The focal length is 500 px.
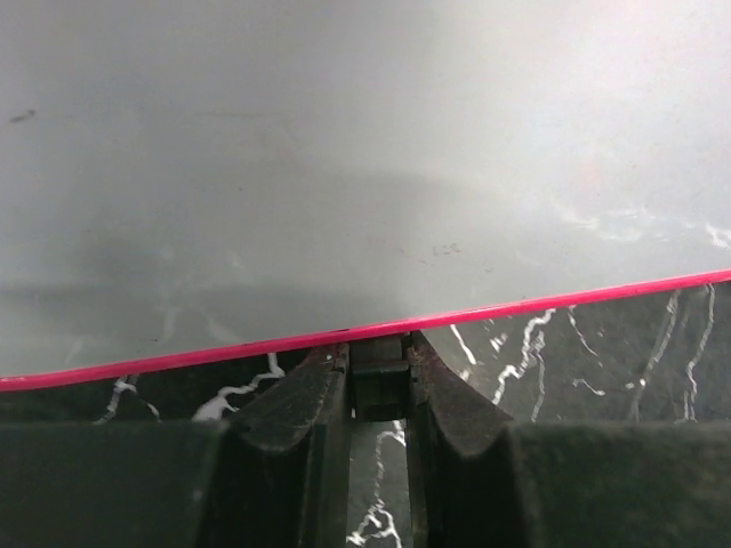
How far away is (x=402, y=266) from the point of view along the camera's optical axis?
0.480ft

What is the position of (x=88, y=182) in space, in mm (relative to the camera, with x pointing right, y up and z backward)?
(-71, 24, -129)

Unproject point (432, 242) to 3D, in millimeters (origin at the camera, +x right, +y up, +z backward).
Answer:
(20, 9, -147)

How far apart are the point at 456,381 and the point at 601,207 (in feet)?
0.296

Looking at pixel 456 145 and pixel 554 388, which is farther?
pixel 554 388

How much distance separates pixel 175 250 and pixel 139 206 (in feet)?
0.047

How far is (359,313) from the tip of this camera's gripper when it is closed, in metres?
0.010

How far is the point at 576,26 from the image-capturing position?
0.143 m

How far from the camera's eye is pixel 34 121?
125 mm

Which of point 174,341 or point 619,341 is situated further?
point 619,341

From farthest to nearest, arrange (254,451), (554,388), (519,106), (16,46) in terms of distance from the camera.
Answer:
(554,388)
(519,106)
(16,46)
(254,451)

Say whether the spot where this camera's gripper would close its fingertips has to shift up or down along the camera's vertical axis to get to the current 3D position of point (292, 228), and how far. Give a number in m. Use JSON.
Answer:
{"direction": "up", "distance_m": 0.032}

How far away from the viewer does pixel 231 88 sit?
0.428 ft

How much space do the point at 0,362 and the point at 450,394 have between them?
120 mm

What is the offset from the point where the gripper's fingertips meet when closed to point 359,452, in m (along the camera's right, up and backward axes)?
(-0.006, -0.038, -0.009)

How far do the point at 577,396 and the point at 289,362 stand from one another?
100 mm

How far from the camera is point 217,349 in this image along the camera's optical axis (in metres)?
0.141

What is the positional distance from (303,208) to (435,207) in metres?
0.038

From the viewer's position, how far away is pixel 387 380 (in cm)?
11.9

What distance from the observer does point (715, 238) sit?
15.9cm

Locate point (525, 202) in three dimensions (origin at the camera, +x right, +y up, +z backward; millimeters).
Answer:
(49, 22, -149)

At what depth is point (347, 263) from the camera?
0.471ft

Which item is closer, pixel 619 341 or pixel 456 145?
pixel 456 145

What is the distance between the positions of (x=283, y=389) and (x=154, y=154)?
7.6cm

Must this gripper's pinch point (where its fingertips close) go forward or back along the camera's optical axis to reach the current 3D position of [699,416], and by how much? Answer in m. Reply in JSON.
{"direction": "forward", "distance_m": 0.031}

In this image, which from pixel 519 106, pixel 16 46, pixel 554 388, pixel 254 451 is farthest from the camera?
pixel 554 388

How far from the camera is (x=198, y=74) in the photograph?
0.422ft
